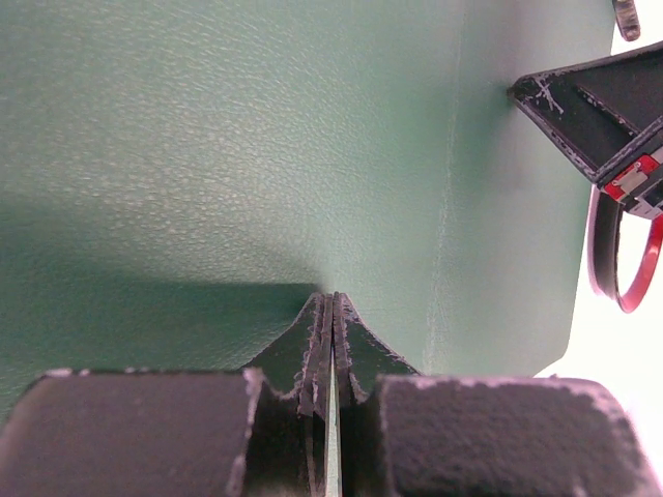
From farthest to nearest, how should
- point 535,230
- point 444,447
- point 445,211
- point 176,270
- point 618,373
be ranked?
point 618,373 → point 535,230 → point 445,211 → point 176,270 → point 444,447

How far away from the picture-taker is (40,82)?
8.4 cm

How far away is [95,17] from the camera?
89 mm

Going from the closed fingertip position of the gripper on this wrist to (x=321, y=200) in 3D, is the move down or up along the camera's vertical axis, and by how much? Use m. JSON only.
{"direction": "up", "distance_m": 0.036}

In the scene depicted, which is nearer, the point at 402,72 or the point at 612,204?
the point at 402,72

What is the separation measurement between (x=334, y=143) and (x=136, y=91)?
65mm

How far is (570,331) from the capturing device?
1.157 feet

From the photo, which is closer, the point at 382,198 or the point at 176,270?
the point at 176,270

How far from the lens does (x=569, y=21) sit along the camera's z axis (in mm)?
266

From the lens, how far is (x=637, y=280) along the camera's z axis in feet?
1.496

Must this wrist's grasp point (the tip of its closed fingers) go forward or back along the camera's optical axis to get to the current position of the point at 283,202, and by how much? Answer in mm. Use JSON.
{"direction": "back", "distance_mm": 19}

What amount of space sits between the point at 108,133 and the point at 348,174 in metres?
0.080

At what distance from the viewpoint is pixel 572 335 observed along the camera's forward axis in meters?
0.362

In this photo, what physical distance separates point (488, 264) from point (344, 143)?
5.20 inches

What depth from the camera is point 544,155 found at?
266mm

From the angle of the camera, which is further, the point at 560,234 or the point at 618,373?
the point at 618,373

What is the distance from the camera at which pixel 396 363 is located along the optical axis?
83mm

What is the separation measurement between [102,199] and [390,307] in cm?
12.0

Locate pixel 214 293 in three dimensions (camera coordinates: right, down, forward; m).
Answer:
(-0.034, 0.012, 0.119)

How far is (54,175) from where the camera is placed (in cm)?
8.8

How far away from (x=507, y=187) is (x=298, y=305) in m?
0.169

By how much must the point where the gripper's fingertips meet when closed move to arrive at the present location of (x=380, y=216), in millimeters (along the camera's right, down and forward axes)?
(20, -32, 14)

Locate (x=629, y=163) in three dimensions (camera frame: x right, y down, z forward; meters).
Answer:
(0.123, -0.037, 0.166)

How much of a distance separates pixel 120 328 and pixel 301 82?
9.0cm

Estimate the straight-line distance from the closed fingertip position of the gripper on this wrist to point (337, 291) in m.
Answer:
0.005

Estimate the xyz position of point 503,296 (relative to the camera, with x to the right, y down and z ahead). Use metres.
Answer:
(0.108, 0.028, 0.254)

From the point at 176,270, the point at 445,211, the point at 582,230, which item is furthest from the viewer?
the point at 582,230
